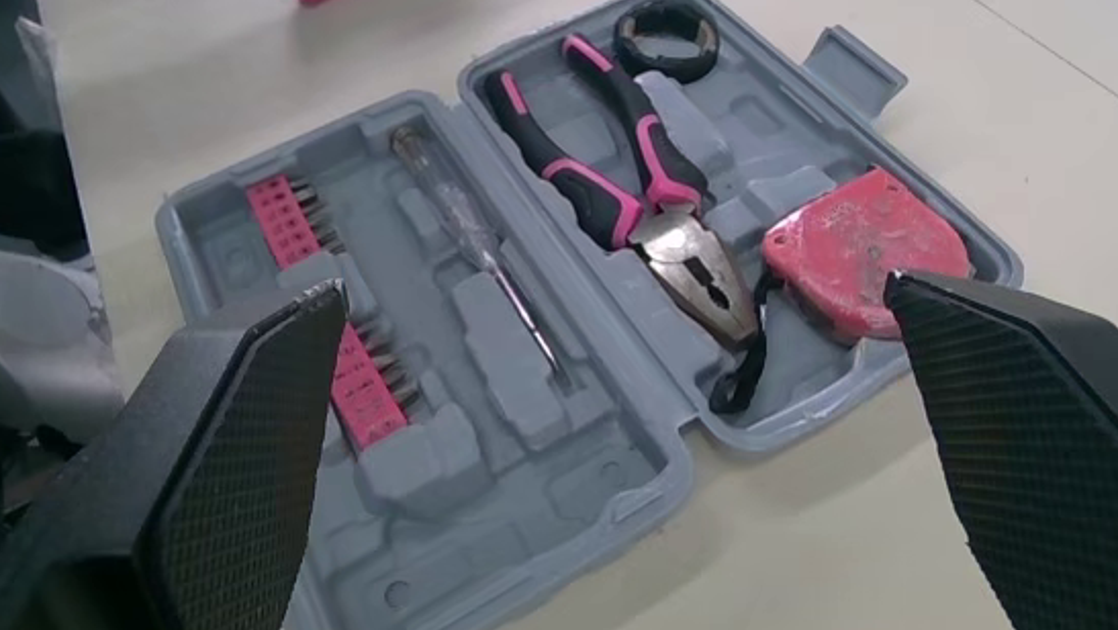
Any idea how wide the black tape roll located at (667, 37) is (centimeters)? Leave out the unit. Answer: 4.5
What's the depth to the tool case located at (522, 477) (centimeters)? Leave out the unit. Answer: 24.5
